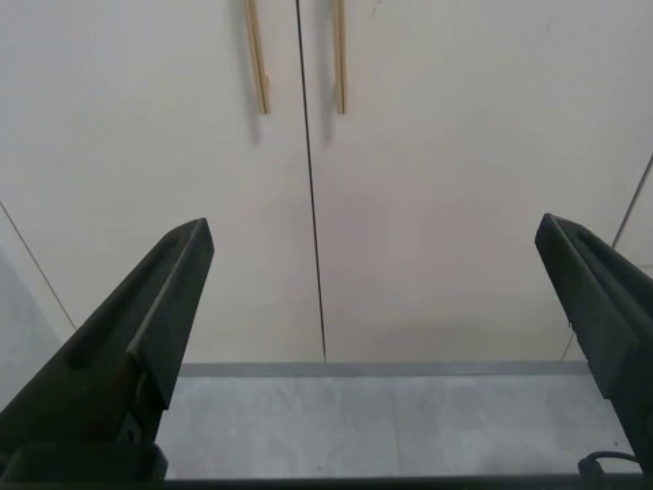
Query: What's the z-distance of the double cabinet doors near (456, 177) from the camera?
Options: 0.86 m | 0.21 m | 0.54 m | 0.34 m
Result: 0.54 m
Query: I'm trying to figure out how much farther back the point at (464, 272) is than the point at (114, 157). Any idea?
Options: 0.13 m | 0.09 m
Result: 0.09 m
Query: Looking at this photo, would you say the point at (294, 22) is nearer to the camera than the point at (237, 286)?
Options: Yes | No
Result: Yes
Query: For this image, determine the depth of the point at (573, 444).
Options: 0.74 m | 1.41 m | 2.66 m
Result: 0.74 m
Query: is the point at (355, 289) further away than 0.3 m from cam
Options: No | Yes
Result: Yes
